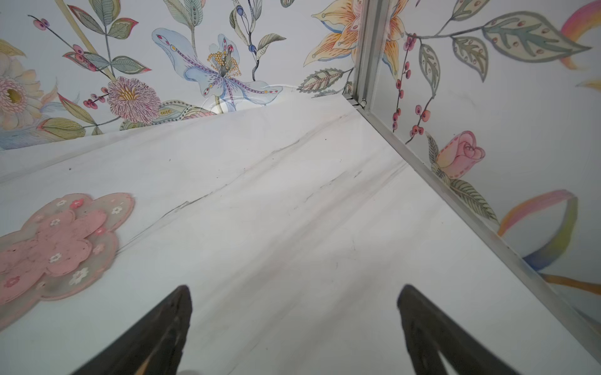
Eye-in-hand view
Ignoring sideways offset, the near-row pink translucent flower-shaped coaster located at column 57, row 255 is ahead of the fingertips along the approach axis by 10cm.
The near-row pink translucent flower-shaped coaster is positioned to the gripper's left.
